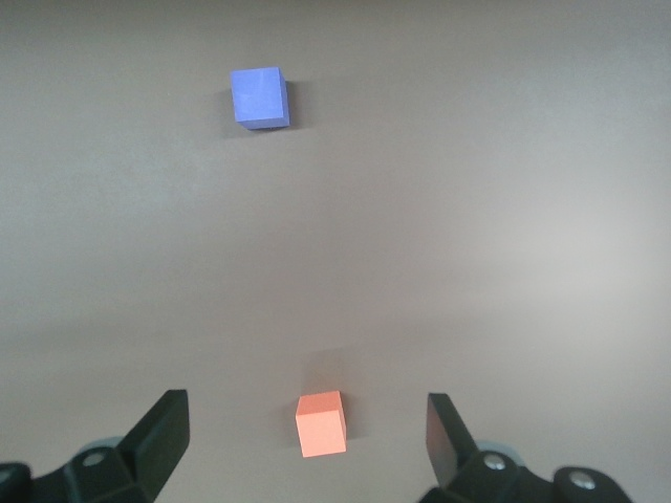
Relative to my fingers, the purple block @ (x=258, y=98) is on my left.
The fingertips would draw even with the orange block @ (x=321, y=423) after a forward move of 0.369 m.
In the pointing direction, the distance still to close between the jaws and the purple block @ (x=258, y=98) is 0.356 m.
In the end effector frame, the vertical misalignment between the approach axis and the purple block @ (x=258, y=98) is 0.209 m up.
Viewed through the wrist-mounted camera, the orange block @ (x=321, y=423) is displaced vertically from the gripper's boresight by 0.219 m down.
